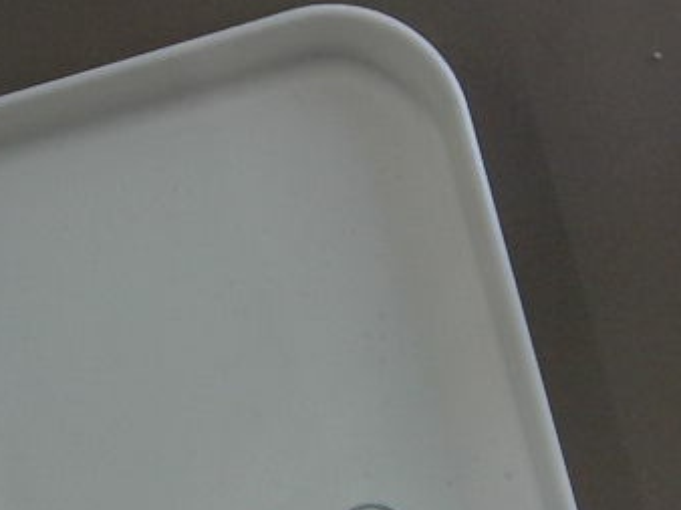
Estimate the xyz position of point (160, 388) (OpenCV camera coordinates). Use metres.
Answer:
(-0.047, 0.035, 0.240)

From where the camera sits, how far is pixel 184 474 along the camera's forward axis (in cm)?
23.9

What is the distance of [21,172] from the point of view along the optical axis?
0.243 metres

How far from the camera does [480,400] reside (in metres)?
0.234

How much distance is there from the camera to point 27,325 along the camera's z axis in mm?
242

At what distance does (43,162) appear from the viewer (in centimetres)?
24.3

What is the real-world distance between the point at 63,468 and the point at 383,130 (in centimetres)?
12.1

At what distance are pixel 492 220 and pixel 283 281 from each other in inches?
2.14

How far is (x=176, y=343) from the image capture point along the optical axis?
23.9cm

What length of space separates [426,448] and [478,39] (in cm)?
10.3

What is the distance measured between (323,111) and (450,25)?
0.039m

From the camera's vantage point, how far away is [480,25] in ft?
0.777

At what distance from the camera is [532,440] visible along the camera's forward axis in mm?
231

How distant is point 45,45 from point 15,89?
0.047 ft

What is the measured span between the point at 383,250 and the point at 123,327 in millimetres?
70

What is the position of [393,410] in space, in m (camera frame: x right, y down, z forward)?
(0.013, 0.039, 0.235)

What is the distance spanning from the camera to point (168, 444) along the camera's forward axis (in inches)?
9.42

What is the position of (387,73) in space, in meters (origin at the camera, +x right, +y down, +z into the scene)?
(0.012, -0.045, 0.234)
